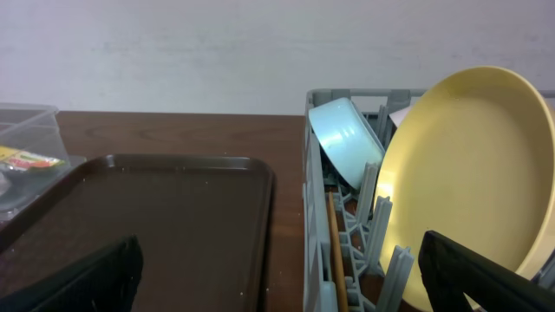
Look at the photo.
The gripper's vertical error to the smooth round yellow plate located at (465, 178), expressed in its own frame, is 4.0 cm down.
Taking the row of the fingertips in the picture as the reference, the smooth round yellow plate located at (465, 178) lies above it.
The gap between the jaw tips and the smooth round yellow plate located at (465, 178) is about 20.3 cm.
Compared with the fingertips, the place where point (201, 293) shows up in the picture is lower.
